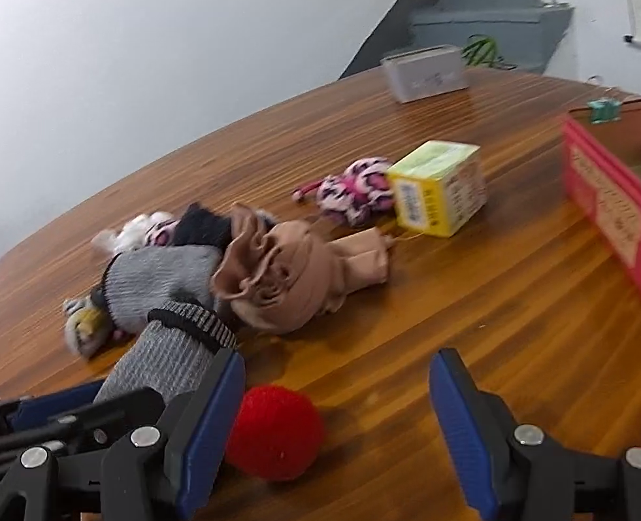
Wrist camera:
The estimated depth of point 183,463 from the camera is 0.070 m.
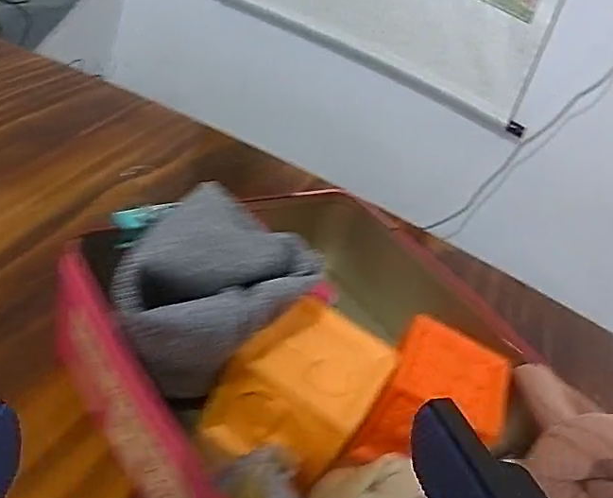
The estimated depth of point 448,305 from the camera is 0.300 m.
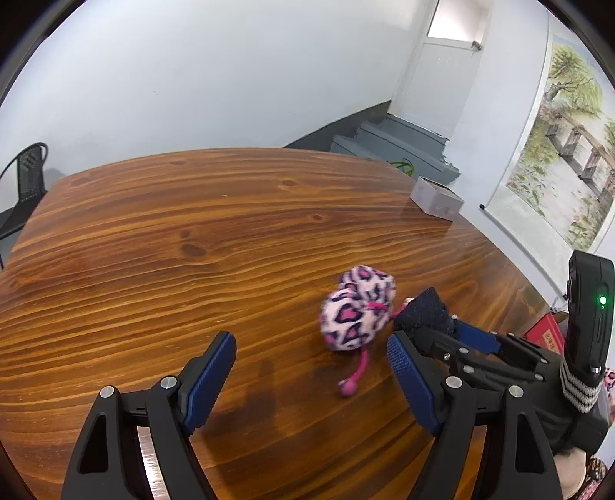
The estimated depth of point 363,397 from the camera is 0.155 m.
